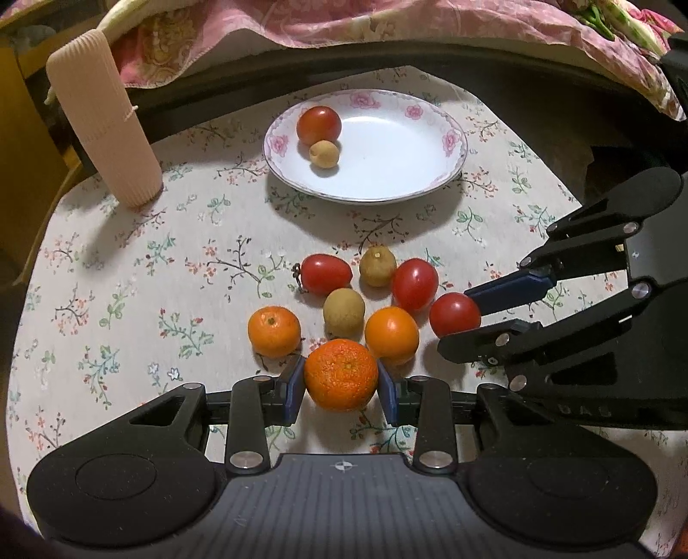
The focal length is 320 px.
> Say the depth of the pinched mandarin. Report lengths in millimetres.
The pinched mandarin sits about 132 mm away.
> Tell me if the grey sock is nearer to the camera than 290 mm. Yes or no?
I can't find the grey sock in this picture.
